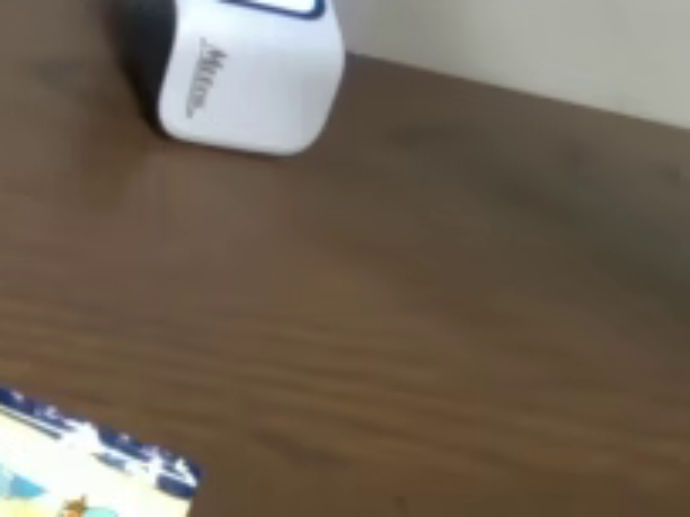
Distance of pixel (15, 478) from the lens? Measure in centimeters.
I'd say 28.1 centimeters.

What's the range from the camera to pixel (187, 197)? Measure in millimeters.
It's roughly 484 millimeters from the lens.

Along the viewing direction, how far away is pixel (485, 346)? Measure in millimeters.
It's roughly 489 millimeters from the lens.

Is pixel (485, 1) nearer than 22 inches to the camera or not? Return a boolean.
False

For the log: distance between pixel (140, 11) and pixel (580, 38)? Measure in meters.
That's roughly 0.334 meters.

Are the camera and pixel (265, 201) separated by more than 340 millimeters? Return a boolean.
True

